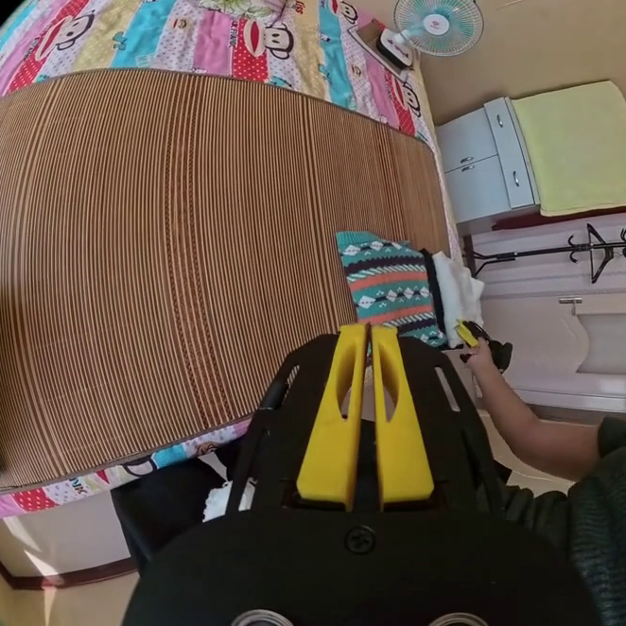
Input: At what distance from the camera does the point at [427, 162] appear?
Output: Depth: 893 millimeters.
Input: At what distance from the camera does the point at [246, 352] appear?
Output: Depth: 532 millimeters.
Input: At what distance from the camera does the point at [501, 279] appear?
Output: Depth: 1874 millimeters.
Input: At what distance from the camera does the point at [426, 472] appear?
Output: Depth: 57 millimeters.
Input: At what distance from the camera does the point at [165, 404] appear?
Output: Depth: 441 millimeters.
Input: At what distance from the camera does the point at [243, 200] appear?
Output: Depth: 542 millimeters.
